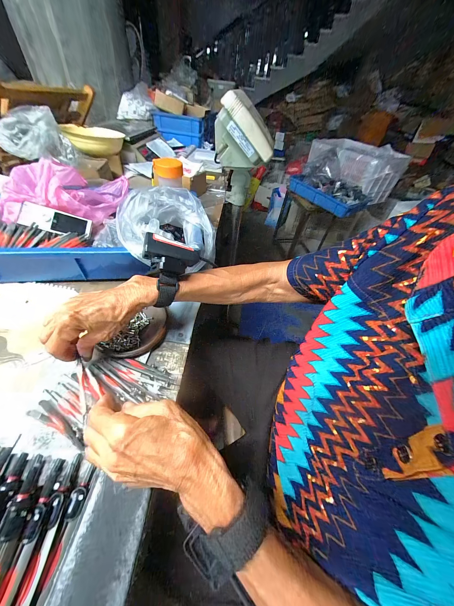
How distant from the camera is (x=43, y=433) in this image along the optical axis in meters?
0.24

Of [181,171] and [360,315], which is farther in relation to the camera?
[181,171]

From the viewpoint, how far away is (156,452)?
0.16 metres

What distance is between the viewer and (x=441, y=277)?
15.5 centimetres

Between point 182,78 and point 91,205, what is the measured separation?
5.605ft

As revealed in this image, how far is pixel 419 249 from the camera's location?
17.5 cm

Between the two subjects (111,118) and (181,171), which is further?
(111,118)

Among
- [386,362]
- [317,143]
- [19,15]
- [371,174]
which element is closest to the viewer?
[386,362]

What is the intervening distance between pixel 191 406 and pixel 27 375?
0.29m

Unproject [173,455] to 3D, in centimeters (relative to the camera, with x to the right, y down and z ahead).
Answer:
(-4.2, 11.8, 16.4)

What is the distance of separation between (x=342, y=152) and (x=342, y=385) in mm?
1841

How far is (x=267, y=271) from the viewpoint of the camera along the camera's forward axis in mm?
309

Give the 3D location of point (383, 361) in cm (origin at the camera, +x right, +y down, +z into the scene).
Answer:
(14.8, 5.6, 20.0)

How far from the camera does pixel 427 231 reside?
0.558ft

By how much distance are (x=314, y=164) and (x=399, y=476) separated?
1.47 m

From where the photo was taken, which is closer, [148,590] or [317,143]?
[148,590]

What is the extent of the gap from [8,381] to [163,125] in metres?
1.35

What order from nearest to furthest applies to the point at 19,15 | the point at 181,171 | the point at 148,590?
the point at 148,590 < the point at 181,171 < the point at 19,15

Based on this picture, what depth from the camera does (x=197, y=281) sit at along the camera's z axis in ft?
0.96

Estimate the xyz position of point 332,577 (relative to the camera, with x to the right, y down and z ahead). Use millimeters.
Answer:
(84, 218, 168)

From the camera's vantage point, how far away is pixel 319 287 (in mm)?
261

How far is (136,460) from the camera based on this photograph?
0.16 meters

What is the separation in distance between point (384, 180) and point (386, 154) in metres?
0.15
